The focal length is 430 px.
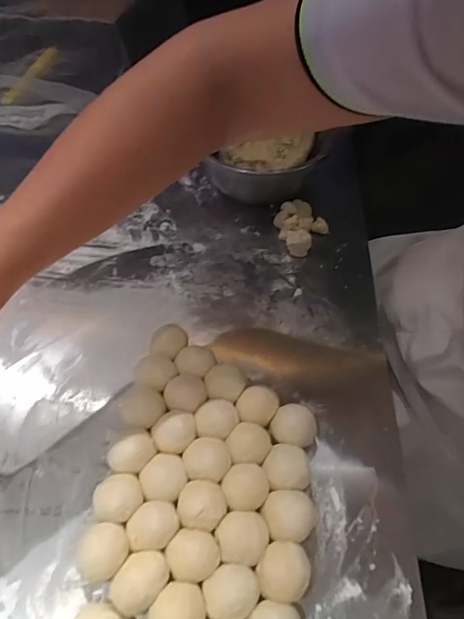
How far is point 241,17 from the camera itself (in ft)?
0.969

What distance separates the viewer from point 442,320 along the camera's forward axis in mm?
480

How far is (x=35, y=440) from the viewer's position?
16.96 inches

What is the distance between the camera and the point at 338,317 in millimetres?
527

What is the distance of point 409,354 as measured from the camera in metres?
0.512

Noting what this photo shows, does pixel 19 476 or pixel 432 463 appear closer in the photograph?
pixel 19 476

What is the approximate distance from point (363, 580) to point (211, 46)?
43.5 centimetres

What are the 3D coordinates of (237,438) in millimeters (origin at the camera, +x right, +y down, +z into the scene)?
(6, 121, 401)

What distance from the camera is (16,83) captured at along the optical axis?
0.833 m

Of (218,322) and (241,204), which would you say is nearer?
(218,322)

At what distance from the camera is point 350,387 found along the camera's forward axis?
469 mm

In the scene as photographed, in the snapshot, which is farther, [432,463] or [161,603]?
[432,463]

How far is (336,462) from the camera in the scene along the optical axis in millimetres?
420

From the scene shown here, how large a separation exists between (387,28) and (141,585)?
0.409 metres

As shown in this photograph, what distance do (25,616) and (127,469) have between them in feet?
0.436

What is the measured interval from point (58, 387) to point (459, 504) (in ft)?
1.515

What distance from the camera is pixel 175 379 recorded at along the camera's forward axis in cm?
43.5

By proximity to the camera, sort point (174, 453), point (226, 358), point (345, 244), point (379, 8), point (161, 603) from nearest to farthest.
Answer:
1. point (379, 8)
2. point (161, 603)
3. point (174, 453)
4. point (226, 358)
5. point (345, 244)

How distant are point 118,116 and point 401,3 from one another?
0.181 meters

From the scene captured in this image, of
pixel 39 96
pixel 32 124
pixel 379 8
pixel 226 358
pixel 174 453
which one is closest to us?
pixel 379 8

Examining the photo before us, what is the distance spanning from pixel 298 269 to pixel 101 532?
0.378 metres

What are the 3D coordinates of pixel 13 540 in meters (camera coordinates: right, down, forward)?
(-0.193, 0.204, 0.377)

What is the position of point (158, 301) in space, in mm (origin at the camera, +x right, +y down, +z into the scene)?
(-93, -10, 541)
